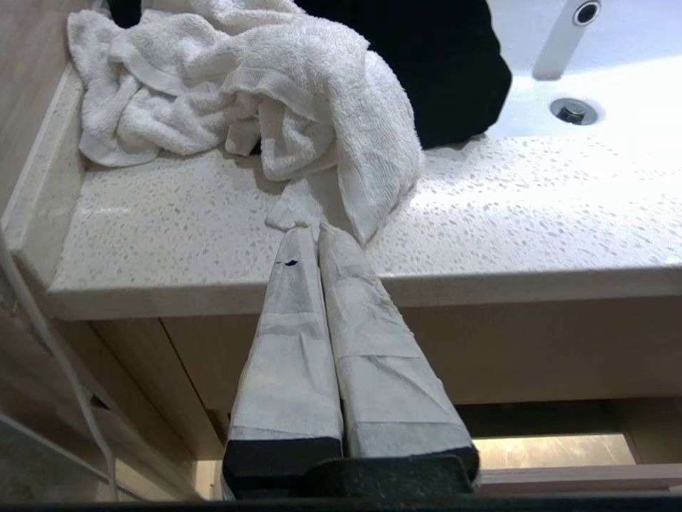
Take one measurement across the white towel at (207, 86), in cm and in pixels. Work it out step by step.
Actual size ≈ 29.1 cm
Edges: (69, 36), (420, 164)
Apparent size = √((420 - 69)² + (164 - 36)²) = 374 px
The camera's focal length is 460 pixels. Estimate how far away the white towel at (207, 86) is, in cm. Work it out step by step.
Depth = focal length × actual size / apparent size = 460 × 29.1 / 374 = 35.8 cm
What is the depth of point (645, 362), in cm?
50.0
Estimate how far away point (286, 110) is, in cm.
31.0
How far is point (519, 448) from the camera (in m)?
0.844
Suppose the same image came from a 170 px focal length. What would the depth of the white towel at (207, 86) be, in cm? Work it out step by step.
Depth = focal length × actual size / apparent size = 170 × 29.1 / 374 = 13.2 cm
